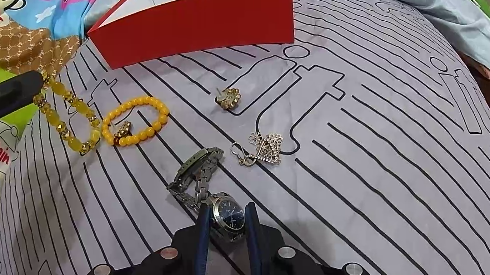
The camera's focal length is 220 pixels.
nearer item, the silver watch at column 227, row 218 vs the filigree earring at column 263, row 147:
The silver watch
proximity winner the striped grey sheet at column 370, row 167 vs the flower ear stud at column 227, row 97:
The striped grey sheet
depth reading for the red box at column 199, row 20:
0.183 metres
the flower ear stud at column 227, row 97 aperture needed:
0.017 metres
